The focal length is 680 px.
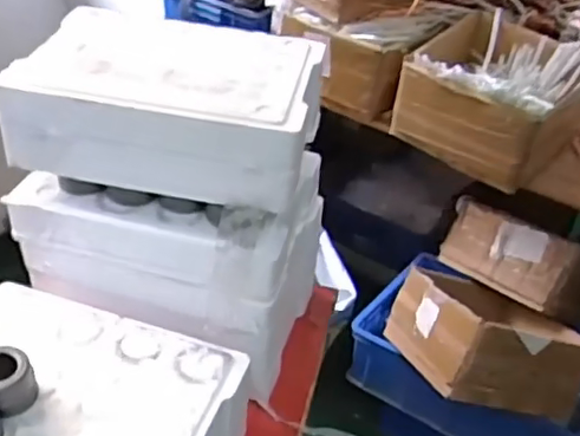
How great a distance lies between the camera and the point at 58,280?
96.6 centimetres

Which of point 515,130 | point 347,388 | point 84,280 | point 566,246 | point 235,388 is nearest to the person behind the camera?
point 235,388

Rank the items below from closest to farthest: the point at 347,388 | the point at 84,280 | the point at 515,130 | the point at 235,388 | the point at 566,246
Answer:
the point at 235,388 < the point at 84,280 < the point at 515,130 < the point at 566,246 < the point at 347,388

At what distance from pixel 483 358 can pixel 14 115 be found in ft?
3.131

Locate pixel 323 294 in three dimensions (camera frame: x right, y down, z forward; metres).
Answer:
(0.061, 0.142, 1.245)

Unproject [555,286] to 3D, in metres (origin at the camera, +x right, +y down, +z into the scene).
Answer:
(0.574, 0.149, 1.471)

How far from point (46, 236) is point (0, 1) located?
106.3 cm

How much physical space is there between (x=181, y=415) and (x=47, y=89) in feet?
1.416

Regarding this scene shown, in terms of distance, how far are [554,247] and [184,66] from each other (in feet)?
3.045

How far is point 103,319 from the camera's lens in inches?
35.80

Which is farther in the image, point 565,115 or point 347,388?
point 347,388

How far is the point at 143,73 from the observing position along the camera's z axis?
89.2cm

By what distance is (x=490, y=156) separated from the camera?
134.4cm

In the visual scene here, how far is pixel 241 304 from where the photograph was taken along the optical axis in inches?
34.26

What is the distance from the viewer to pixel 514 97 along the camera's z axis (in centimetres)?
124.7

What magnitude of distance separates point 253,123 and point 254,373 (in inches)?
13.98

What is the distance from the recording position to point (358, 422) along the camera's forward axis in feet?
5.988

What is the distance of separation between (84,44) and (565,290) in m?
1.094

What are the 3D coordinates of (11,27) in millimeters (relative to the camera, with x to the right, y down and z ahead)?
(-714, -483, 1775)

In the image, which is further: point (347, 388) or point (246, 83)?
point (347, 388)

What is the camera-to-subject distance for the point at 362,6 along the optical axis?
4.967 feet

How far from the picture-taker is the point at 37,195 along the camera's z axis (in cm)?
92.1

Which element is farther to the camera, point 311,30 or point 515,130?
point 311,30
